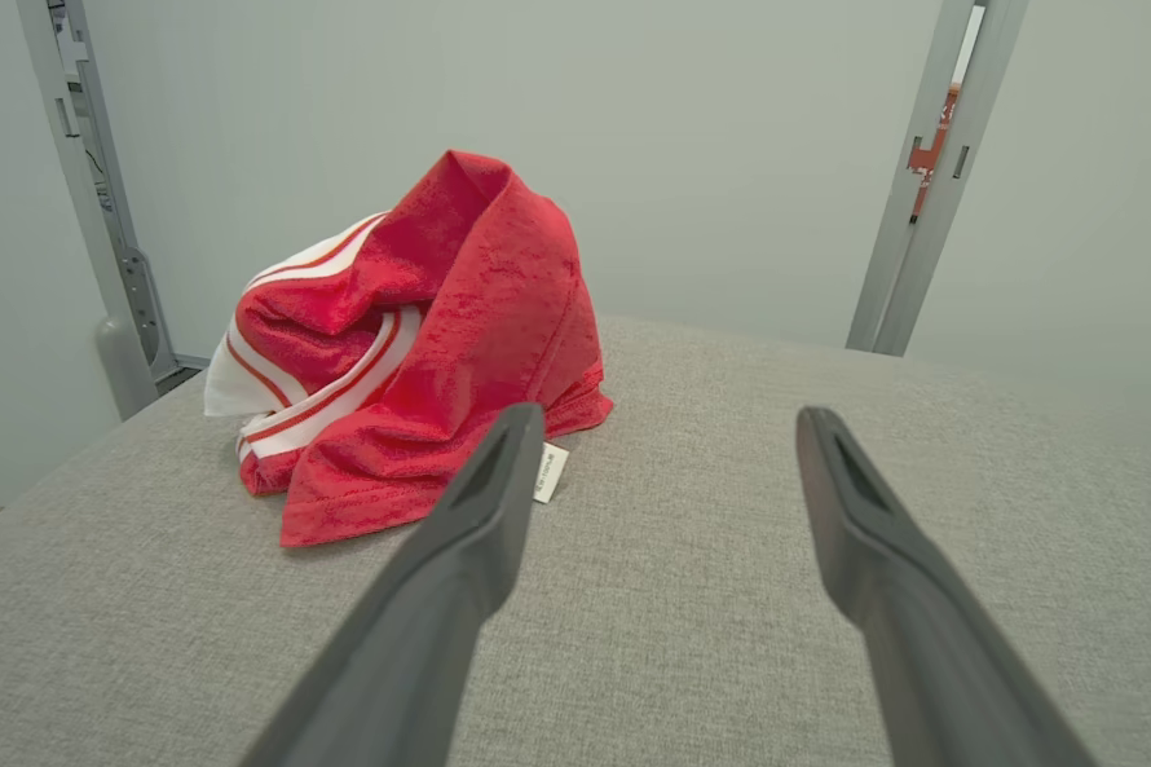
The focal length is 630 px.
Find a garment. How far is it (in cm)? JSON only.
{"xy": [353, 397], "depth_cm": 28.5}
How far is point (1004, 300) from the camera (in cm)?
75.6
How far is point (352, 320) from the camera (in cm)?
28.1
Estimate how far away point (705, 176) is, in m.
0.724
